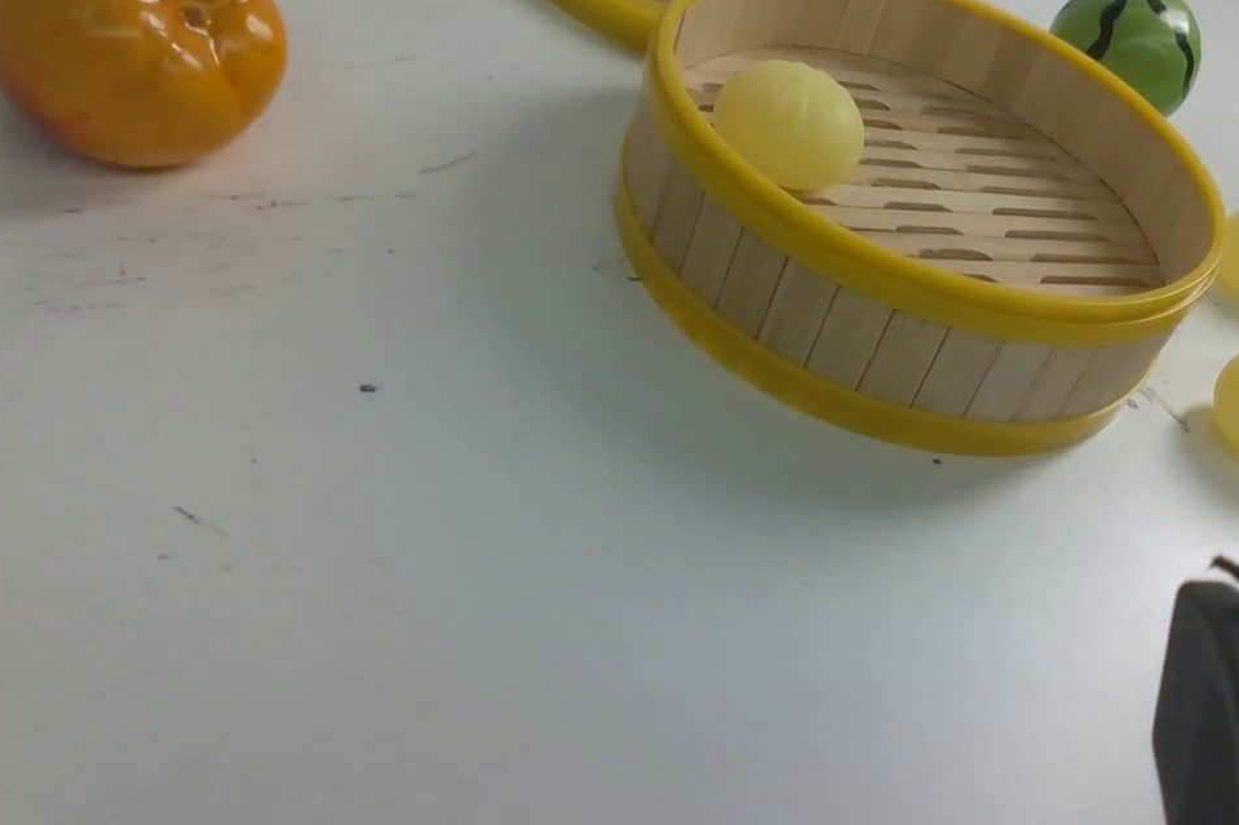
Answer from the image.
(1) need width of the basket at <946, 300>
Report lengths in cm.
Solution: around 19.3 centimetres
